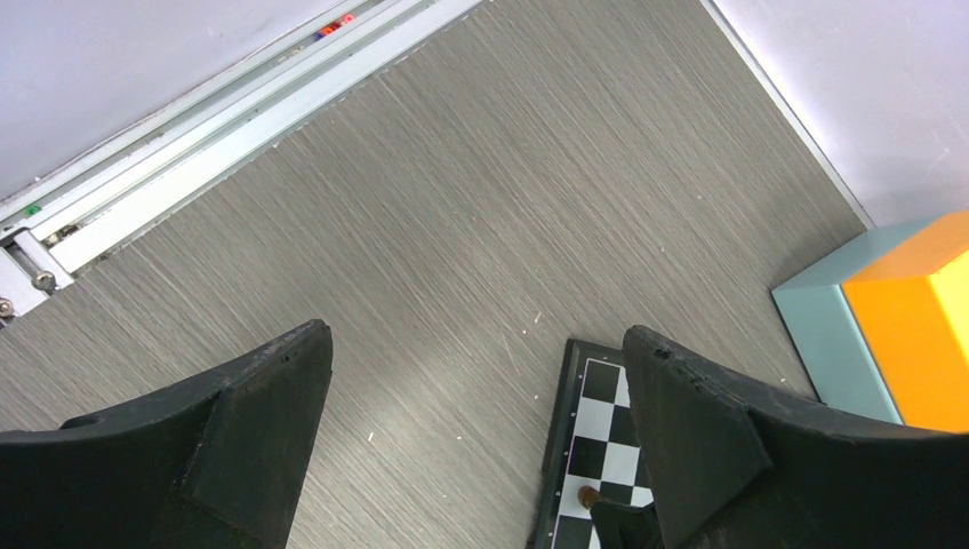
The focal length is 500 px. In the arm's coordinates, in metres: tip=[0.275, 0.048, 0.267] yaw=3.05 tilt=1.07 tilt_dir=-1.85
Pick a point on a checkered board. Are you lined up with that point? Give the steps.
Checkered board: at (593, 460)
Going straight down, the gripper lands at: (379, 352)
Gap right in the picture ≈ 0.176 m
Gap up in the picture ≈ -0.087 m
Picture right, in the arm's axes = (cos(yaw), sin(yaw)) = (cos(3.05), sin(3.05)) = (-0.996, 0.091)
Picture up, in the arm's axes = (-sin(yaw), cos(yaw)) = (-0.091, -0.996)
Move = gap right * picture right + gap up * picture up = 0.176 * (-0.996, 0.091) + (-0.087) * (-0.091, -0.996) = (-0.167, 0.103) m
Target = tip + move = (0.275, 0.048) + (-0.167, 0.103) = (0.108, 0.151) m
Distance to move = sqrt((-0.167)^2 + 0.103^2) = 0.196 m
Lined up (within 0.02 m)? 0.196 >= 0.02, so no
